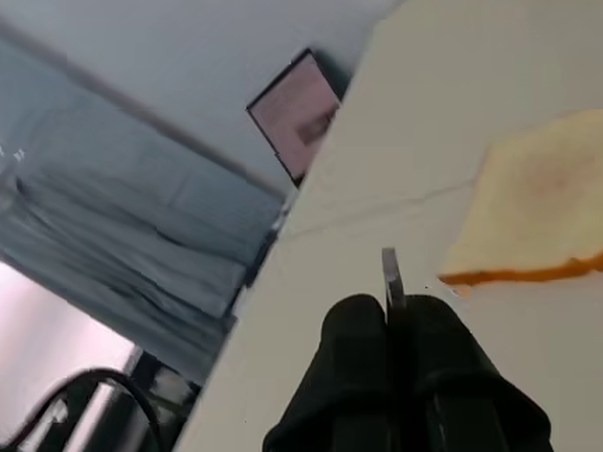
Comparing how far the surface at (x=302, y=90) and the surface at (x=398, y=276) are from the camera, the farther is the surface at (x=302, y=90).
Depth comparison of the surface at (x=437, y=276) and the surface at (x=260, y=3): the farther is the surface at (x=260, y=3).
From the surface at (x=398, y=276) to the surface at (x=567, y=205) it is 22.7 cm.
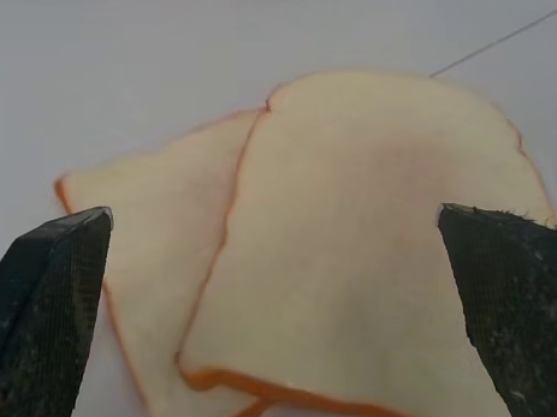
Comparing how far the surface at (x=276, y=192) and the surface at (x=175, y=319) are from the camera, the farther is the surface at (x=276, y=192).
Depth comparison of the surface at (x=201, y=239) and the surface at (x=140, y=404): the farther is the surface at (x=201, y=239).
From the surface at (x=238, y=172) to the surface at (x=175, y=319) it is 6.1 cm.
